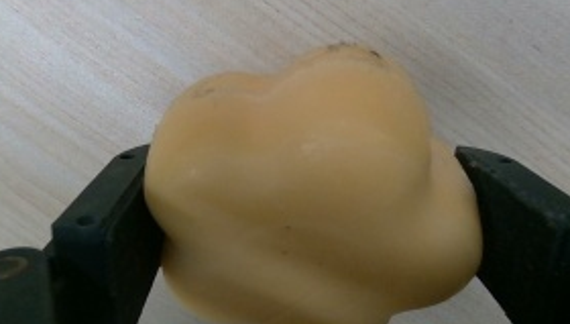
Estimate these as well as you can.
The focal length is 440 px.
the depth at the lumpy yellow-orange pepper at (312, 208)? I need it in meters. 0.071 meters
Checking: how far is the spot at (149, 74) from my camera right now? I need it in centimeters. 12.7 centimeters
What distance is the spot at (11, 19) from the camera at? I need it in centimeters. 12.5 centimeters
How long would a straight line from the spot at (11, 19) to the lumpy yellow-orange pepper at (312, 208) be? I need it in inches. 4.4 inches
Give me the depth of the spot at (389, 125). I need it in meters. 0.069 meters
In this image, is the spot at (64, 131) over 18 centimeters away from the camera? no
